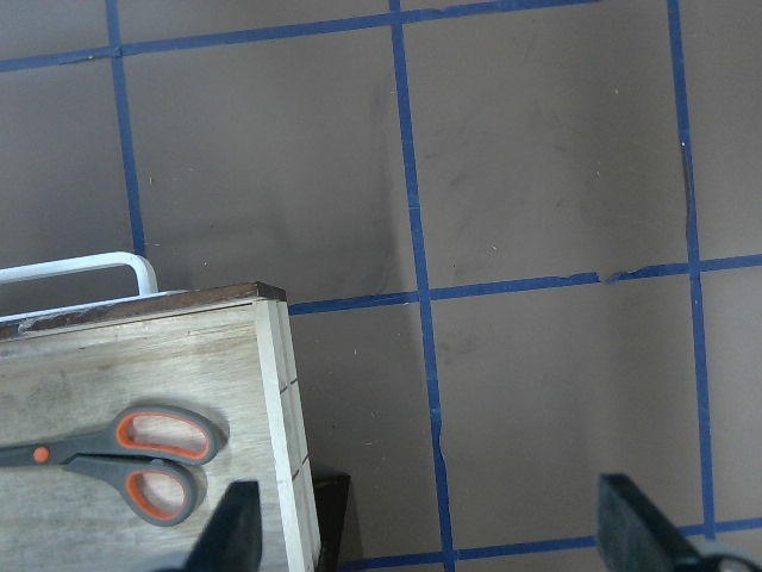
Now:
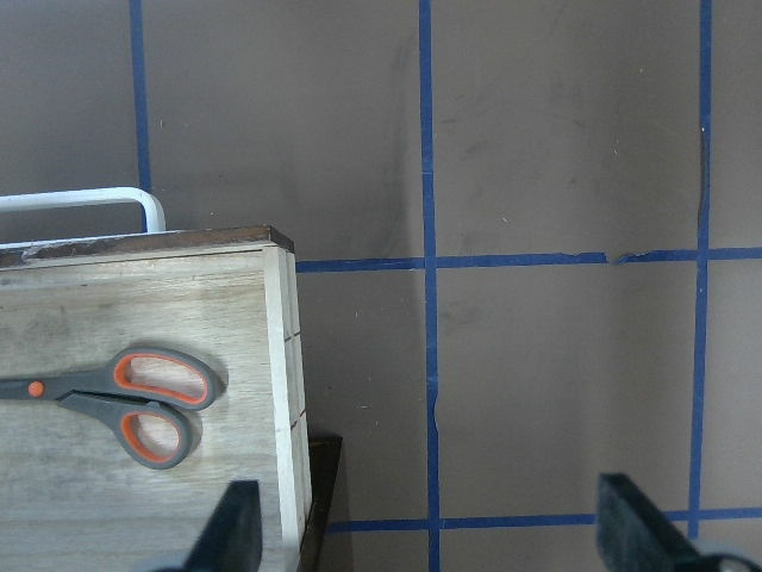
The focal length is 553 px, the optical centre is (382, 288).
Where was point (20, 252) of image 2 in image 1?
[16, 324]
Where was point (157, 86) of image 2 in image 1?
[144, 144]
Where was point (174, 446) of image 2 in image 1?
[180, 501]
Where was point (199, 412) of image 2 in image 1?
[203, 466]
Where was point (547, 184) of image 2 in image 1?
[533, 209]
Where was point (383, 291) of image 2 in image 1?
[380, 327]
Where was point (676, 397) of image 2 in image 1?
[681, 411]
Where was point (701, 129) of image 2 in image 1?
[682, 144]
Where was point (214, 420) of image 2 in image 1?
[218, 472]
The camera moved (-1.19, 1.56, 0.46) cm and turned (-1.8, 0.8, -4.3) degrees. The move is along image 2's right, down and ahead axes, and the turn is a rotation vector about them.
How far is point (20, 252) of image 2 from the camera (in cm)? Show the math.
Match in image 1: (16, 324)
Lens distortion: small
Without the rotation = (16, 324) rotated by (1.8, -0.8, 4.3) degrees = (4, 279)
Shift in y = 279 - 252 = 27 px
Pixels from centre = 279 - 288 = -9 px
Depth = (focal length × move down - pixels from centre × move ahead) / shift = (553 × 1.56 - (-9) × 0.46) / 27 = (862.68 - (-4.14)) / 27 = 866.82 / 27 = 32.1 cm
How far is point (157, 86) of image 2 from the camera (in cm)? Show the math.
Match in image 1: (144, 144)
Lens distortion: small
Without the rotation = (144, 144) rotated by (1.8, -0.8, 4.3) degrees = (145, 106)
Shift in y = 106 - 86 = 20 px
Pixels from centre = 106 - 288 = -182 px
Depth = (focal length × move down - pixels from centre × move ahead) / shift = (553 × 1.56 - (-182) × 0.46) / 20 = (862.68 - (-83.72)) / 20 = 946.4 / 20 = 47.3 cm
